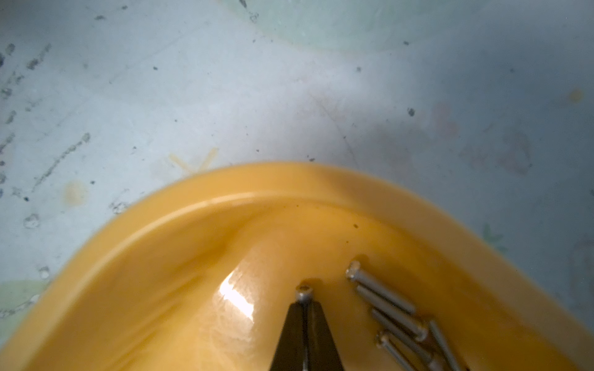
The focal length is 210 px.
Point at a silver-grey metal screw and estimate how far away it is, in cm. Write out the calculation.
Location: (357, 276)
Endpoints: (348, 266), (409, 313)
Apparent span = √((409 − 348)² + (313 − 266)²) = 77 px
Physical span ≈ 3.4 cm
Depth = focal length × physical span ÷ apparent span = 210 × 3.4 ÷ 77 = 9.3 cm
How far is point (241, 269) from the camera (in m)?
0.096
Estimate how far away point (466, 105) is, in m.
0.096
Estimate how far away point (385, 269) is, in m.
0.094
